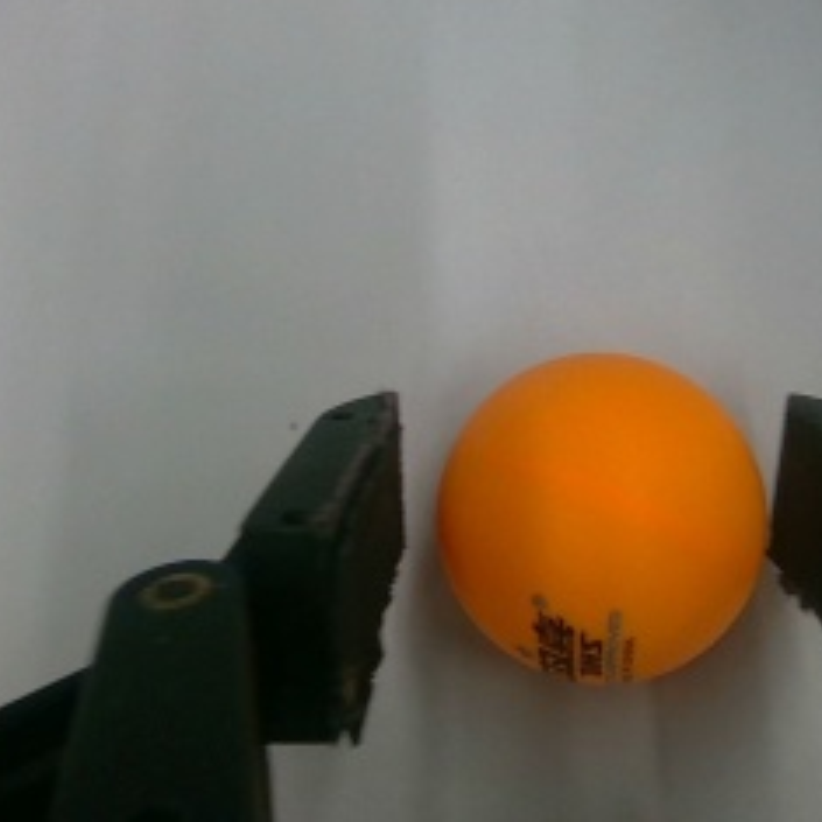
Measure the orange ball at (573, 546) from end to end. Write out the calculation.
True span: about 3.8 cm
Opposite edges: (487, 633), (714, 406)
Span in the image = sqrt((714 - 487)^2 + (633 - 406)^2) = 321 px
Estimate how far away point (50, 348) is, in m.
0.134
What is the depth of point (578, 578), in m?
0.082
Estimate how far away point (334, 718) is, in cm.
6.9
